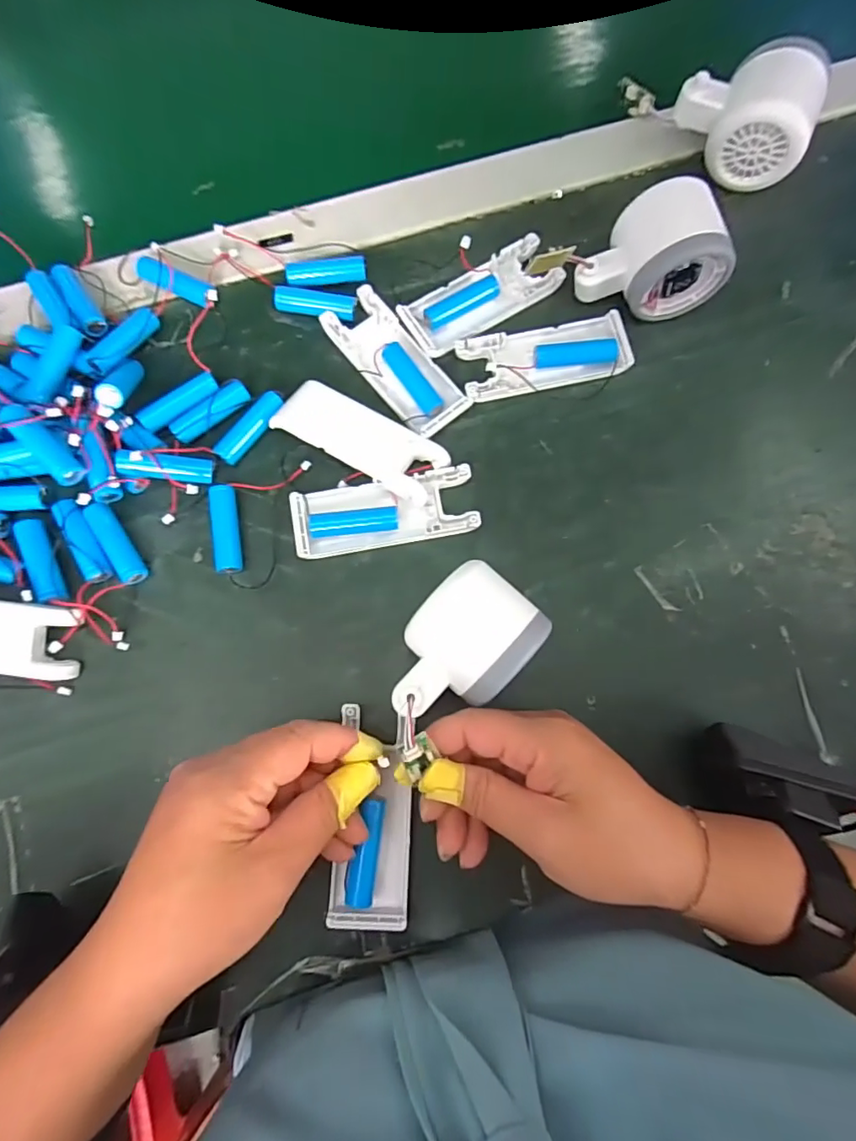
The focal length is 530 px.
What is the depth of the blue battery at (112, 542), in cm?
30.2
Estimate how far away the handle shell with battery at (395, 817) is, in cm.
27.2
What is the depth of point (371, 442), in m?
0.307
